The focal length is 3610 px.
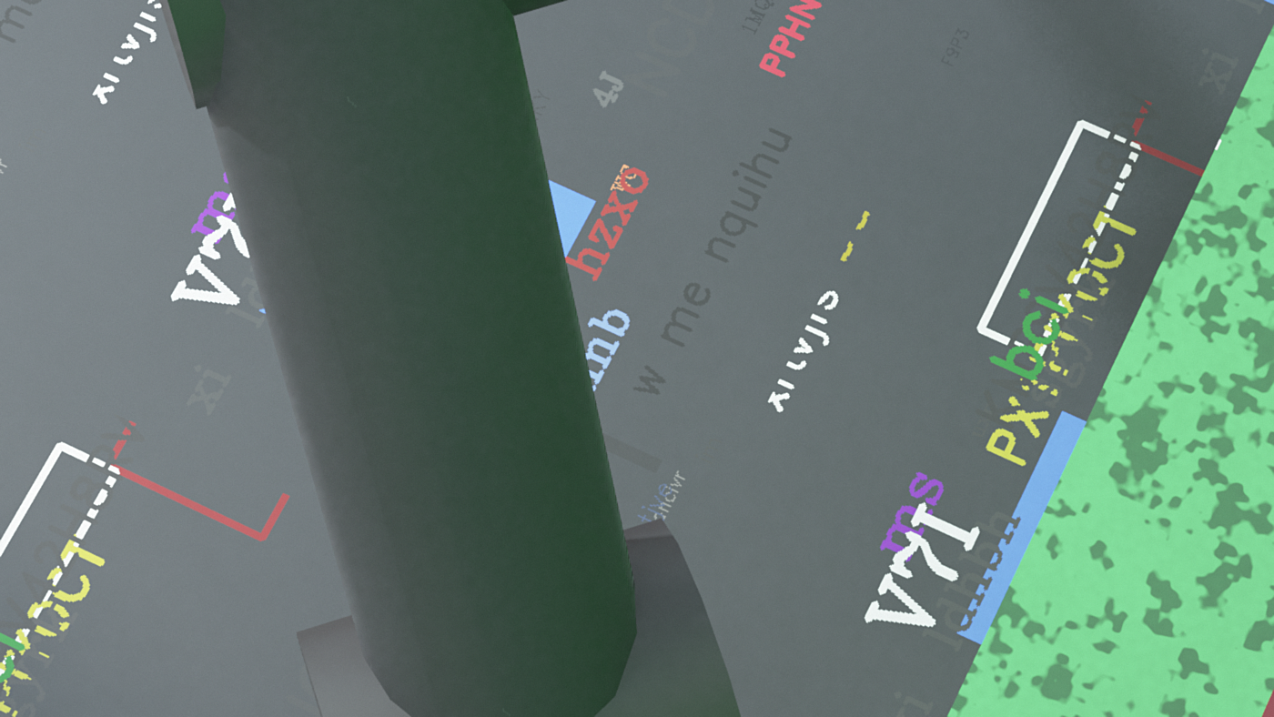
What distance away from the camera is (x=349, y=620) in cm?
57.8

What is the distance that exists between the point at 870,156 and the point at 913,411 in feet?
0.191

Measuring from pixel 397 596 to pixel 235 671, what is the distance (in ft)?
0.633

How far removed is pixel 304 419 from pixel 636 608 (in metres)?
0.069

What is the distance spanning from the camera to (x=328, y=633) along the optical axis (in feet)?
1.885

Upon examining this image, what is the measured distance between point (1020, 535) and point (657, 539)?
0.569 ft

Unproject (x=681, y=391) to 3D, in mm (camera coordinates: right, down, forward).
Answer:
(9, 7, 745)

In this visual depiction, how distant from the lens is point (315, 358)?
51.0 cm

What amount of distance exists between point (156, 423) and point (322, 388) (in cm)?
23.5

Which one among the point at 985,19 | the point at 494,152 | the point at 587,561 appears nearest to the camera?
the point at 494,152

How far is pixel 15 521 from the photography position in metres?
0.734

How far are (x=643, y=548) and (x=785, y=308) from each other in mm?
184

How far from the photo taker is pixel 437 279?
1.629 ft

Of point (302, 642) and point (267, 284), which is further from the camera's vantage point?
point (302, 642)

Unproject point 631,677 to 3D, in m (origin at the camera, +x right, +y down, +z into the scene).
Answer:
(-0.001, 0.049, 0.560)

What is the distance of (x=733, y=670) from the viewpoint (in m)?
0.724

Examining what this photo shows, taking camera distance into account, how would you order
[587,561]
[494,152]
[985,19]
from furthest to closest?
[985,19] > [587,561] > [494,152]

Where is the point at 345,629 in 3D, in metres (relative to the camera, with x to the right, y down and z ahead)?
(-0.046, 0.043, 0.575)

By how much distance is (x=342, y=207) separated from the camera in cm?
48.7

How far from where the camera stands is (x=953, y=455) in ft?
2.429

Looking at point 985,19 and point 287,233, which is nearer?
point 287,233

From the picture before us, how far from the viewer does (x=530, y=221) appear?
50.5cm
